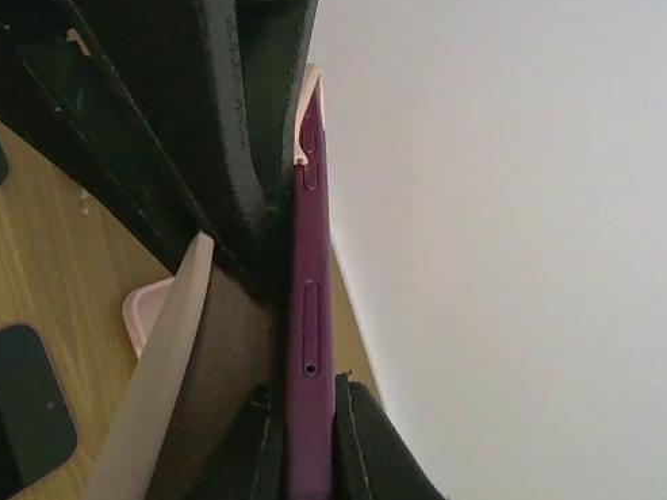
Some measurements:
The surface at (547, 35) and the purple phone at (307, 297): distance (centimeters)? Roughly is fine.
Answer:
42 cm
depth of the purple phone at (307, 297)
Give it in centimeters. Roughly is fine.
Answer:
9 cm
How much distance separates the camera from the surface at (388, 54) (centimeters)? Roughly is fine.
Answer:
49 cm
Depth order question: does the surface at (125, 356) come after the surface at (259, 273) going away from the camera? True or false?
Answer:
True
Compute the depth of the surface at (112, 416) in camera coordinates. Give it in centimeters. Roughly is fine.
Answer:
28 cm
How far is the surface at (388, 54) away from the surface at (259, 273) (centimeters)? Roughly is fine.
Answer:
44 cm
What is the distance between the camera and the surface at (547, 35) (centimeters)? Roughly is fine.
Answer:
43 cm
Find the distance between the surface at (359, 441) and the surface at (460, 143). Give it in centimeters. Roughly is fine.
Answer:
44 cm
